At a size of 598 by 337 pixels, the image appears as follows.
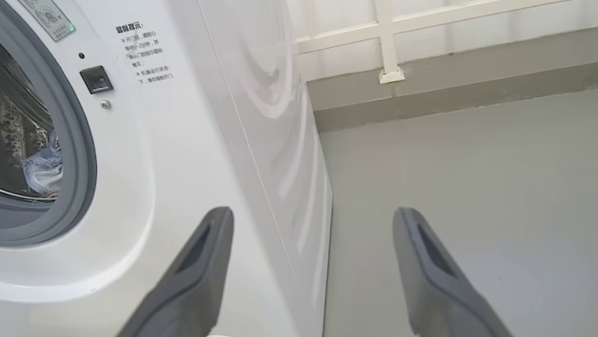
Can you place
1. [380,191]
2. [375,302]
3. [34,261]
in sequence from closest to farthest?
[34,261], [375,302], [380,191]

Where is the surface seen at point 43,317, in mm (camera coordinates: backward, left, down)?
(-520, 329, 193)

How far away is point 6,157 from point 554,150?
95.7 cm

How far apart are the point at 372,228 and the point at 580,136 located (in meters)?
0.481

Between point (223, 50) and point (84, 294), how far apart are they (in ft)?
1.117

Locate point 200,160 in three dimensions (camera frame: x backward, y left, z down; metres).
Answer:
(-0.354, 0.086, -0.007)

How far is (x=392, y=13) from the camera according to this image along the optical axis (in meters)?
1.053

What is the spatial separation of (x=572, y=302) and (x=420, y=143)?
48.8cm

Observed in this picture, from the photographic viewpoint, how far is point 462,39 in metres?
1.131

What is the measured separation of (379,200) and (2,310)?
0.644 meters

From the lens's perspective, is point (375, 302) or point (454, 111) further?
point (454, 111)

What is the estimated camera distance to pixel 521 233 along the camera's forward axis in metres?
0.659

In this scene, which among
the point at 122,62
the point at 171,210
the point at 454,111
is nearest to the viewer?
the point at 122,62

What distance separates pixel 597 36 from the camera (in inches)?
40.68

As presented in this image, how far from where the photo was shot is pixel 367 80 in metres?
1.166

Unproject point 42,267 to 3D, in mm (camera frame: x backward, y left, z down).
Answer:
(-493, 314, 122)

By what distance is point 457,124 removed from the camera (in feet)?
3.213

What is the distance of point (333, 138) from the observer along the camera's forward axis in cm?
109.4

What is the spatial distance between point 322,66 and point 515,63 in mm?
519

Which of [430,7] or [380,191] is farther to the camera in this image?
[430,7]

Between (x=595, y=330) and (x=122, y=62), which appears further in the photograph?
(x=595, y=330)

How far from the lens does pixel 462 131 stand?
95.0 centimetres

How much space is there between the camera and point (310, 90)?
1.198m
